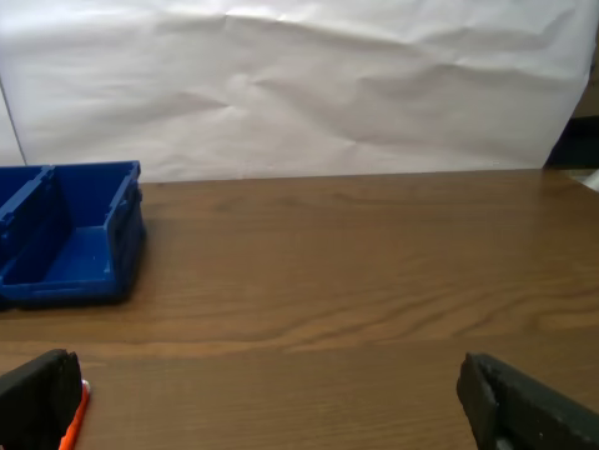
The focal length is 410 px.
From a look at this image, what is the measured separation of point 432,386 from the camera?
299mm

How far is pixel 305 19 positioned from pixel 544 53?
1.118ft

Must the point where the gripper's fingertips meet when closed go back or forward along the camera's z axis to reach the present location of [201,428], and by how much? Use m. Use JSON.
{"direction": "forward", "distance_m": 0.161}

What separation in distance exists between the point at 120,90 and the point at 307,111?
0.808 feet

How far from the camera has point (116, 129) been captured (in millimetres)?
531

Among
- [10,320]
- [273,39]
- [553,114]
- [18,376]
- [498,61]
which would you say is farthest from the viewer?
[553,114]

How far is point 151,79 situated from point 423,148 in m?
0.400

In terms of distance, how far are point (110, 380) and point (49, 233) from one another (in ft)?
0.651

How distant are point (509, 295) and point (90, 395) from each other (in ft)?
1.214

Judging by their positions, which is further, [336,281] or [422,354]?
[336,281]

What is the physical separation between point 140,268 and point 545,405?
0.395 m

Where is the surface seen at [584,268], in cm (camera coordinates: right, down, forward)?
(29.8, 4.5, 44.4)

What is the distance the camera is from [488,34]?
0.559 metres

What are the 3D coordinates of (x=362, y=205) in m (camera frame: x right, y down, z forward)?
(0.083, -0.026, 0.555)

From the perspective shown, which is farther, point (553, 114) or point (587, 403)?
point (553, 114)

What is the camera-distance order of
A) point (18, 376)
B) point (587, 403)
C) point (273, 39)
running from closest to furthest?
point (18, 376) < point (587, 403) < point (273, 39)

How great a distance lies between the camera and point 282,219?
512 millimetres

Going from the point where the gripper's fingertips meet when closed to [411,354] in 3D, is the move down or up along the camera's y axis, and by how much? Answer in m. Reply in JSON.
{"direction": "down", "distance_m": 0.070}

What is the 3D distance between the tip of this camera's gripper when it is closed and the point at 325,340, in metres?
0.246

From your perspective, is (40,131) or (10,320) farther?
(40,131)

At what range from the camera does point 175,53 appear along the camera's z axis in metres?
0.497

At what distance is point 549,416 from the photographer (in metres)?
0.071

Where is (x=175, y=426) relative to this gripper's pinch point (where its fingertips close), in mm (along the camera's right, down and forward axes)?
(-75, 100, 161)

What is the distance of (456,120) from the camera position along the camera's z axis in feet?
2.023

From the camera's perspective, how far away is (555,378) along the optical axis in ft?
1.026

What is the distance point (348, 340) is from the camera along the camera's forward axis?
0.336 m

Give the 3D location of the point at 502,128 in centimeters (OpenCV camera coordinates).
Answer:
(30.5, -14.6, 63.6)
